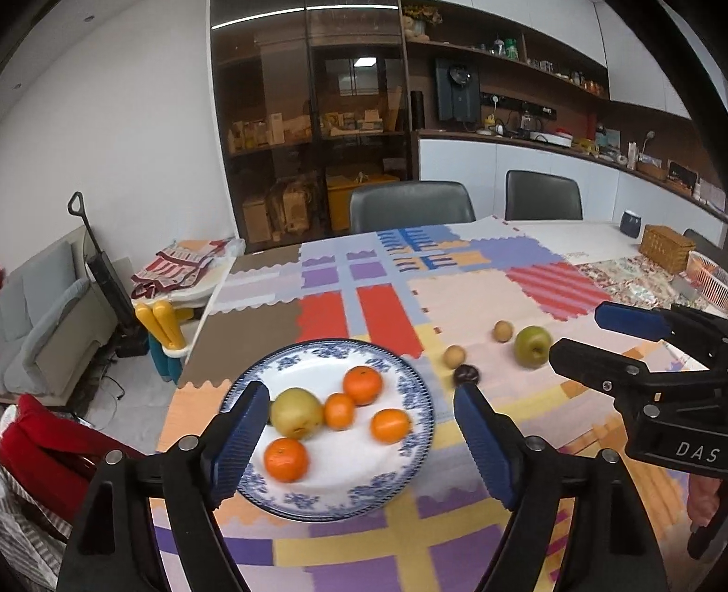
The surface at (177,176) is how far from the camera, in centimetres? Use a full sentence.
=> The camera sees the surface at (177,176) at a depth of 126.3 centimetres.
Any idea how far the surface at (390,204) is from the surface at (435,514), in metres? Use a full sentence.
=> The distance separating the surface at (390,204) and the surface at (435,514) is roughly 0.705 metres.
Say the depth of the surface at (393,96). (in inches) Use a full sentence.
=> The camera sees the surface at (393,96) at a depth of 42.3 inches.
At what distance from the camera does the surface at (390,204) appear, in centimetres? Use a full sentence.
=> The range from the camera to the surface at (390,204) is 74.3 centimetres.
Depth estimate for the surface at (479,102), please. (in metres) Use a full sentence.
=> The camera is separated from the surface at (479,102) by 1.283 metres.
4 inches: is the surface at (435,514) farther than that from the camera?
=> yep
